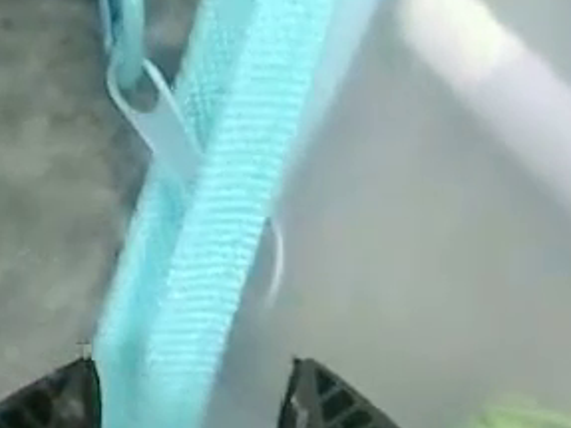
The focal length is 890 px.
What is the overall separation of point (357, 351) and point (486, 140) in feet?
0.13

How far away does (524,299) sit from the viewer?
0.518 feet

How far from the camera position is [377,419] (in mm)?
117

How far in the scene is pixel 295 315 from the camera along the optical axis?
149 mm

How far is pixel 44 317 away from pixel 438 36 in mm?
77

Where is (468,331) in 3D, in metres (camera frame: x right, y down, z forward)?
(0.031, 0.020, 0.156)

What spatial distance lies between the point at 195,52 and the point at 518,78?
5.4 centimetres

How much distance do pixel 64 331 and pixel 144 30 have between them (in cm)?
4.8

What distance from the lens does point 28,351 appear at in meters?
0.14

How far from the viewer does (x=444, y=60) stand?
5.90 inches

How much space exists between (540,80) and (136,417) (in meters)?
0.09

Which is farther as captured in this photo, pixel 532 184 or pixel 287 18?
pixel 532 184

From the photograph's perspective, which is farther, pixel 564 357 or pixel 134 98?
pixel 564 357

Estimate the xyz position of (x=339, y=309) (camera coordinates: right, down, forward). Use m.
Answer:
(0.009, 0.016, 0.150)

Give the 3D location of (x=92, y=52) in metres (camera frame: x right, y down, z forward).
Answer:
(-0.029, -0.025, 0.135)

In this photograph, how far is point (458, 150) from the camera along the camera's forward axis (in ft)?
0.50

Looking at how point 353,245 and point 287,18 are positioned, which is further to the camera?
point 353,245

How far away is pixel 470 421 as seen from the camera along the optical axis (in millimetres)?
158

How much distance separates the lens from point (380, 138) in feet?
0.49

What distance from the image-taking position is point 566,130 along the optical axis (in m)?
0.16

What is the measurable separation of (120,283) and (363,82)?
0.163ft
